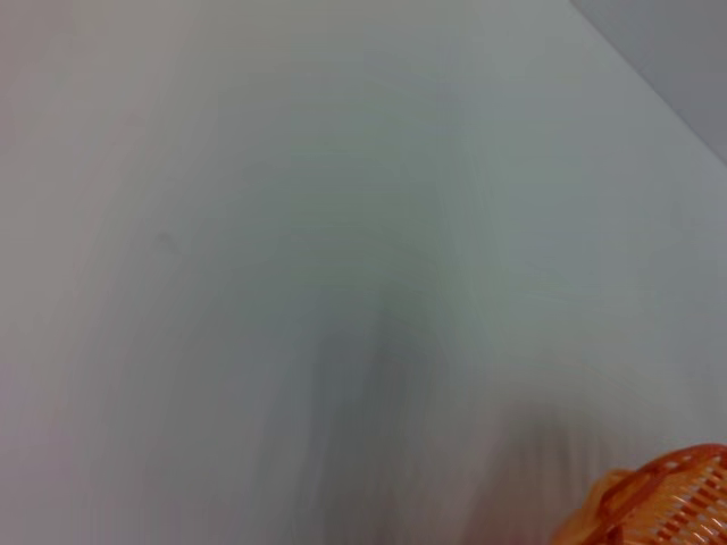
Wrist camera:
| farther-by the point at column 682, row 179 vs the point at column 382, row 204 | 7.7 inches. |
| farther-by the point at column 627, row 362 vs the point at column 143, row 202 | 5.8 inches. |
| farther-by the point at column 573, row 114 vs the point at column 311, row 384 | 6.0 inches. |
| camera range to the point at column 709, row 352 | 14.7 inches. |
